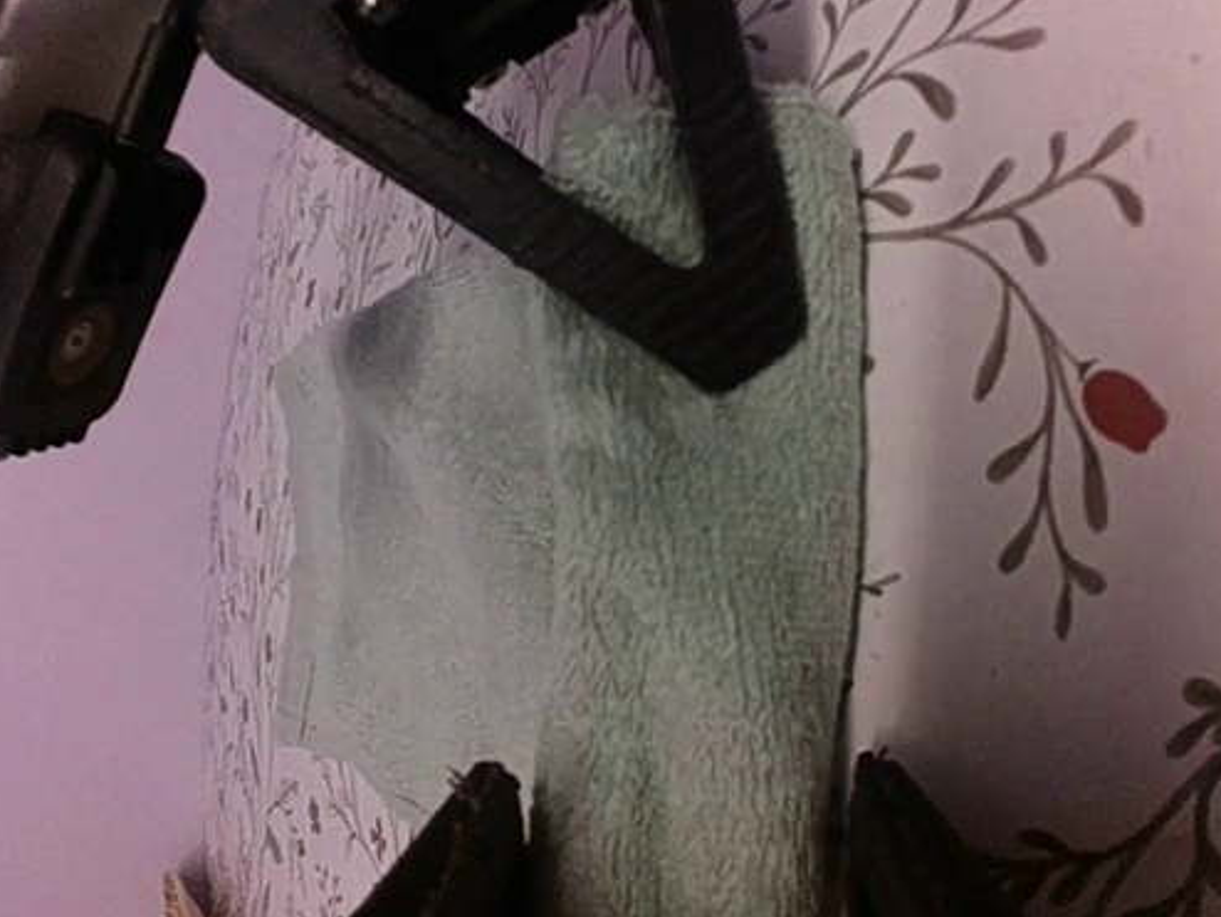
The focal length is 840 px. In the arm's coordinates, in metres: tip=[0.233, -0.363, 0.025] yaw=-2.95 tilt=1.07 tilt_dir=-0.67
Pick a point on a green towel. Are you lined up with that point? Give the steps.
Green towel: pixel (574, 572)
Where the gripper would land if lowered straight down: (687, 799)
Offset right in the image ≈ -0.012 m
Offset up in the image ≈ 0.029 m
Image right, in the arm's axes = (cos(yaw), sin(yaw)) = (cos(-2.95), sin(-2.95)) = (-0.982, -0.190)
Image up, in the arm's axes = (-sin(yaw), cos(yaw)) = (0.190, -0.982)
Move = offset right × image right + offset up × image up = -0.012 × (-0.982, -0.190) + 0.029 × (0.190, -0.982) = (0.017, -0.026) m
New position = tip + move = (0.233, -0.363) + (0.017, -0.026) = (0.250, -0.389) m
Distance to move = √(0.017² + (-0.026)²) = 0.031 m
Lined up (within 0.02 m)? 0.031 ≥ 0.02, so no
